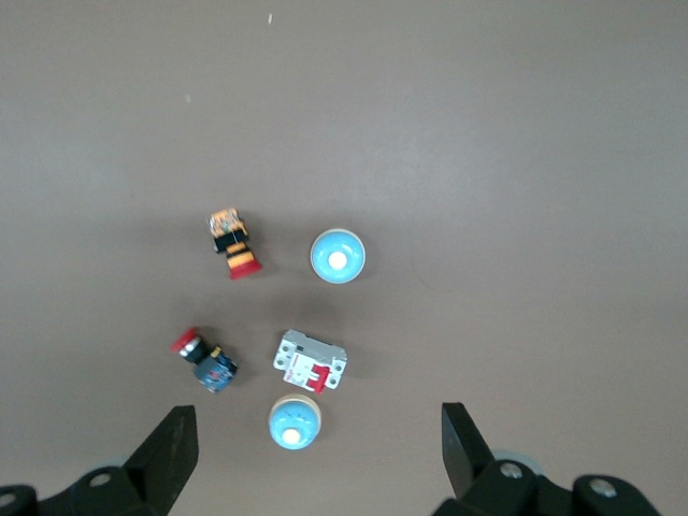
the spot at column 498, row 289/the spot at column 161, row 478 farther from lens - the spot at column 498, row 289
the spot at column 572, row 358 depth from viewpoint - 51.5 cm
distance the spot at column 431, row 61 to the spot at column 298, row 232 - 24.6 cm
the spot at column 395, row 144 z-depth - 47.8 cm
the spot at column 572, row 358 to the spot at column 161, row 478 straight line - 52.2 cm
the spot at column 431, row 61 z distance from camera - 46.4 cm
distance from camera to the spot at column 30, row 254 - 49.9 cm
the spot at column 298, row 232 camera range - 49.4 cm
